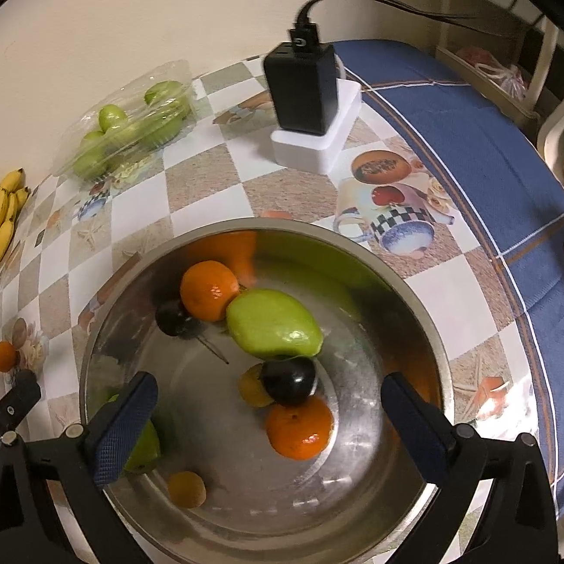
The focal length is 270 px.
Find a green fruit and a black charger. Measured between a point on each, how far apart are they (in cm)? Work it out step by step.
Green fruit: at (269, 324), depth ≈ 13.4 cm
Black charger: at (301, 71), depth ≈ 11.5 cm
Gap across the image ≈ 15.0 cm
Depth gap = 13.4 − 11.5 = 1.9 cm
Distance = √(gap across the image² + depth gap²) = √(15.0² + 1.9²) = 15.1 cm
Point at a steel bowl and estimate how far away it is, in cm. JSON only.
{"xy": [329, 508], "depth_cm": 12.8}
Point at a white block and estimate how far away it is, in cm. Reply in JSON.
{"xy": [301, 151], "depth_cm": 17.7}
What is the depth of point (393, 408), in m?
0.09
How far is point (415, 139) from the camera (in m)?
0.19
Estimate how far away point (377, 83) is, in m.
0.22
